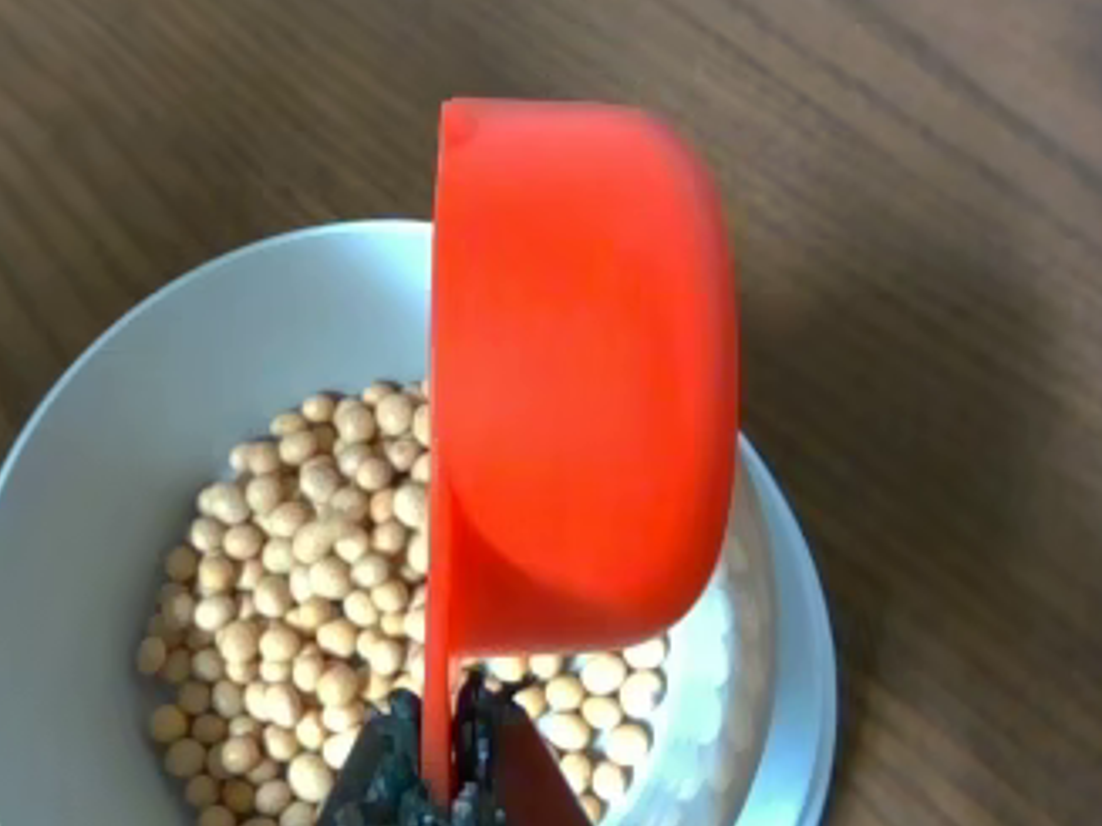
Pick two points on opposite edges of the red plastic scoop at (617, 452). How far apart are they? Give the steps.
Actual span: about 2.7 cm
Edge pixels: (431, 448), (731, 455)
Span in the image = sqrt((731 - 431)^2 + (455 - 448)^2) = 300 px
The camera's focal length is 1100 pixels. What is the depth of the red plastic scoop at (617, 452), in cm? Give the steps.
Depth = focal length * actual span / span in the image = 1100 * 2.7 / 300 = 9.9 cm
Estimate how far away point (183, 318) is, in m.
0.182
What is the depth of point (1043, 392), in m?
0.228
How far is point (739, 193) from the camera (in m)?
0.257
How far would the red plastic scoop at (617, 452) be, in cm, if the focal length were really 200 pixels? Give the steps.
Depth = focal length * actual span / span in the image = 200 * 2.7 / 300 = 1.8 cm
